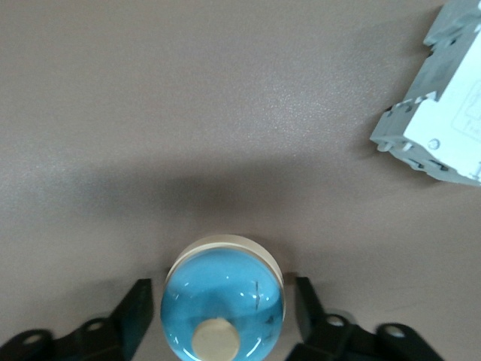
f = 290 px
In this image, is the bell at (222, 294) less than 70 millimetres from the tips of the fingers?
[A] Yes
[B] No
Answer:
[A] Yes
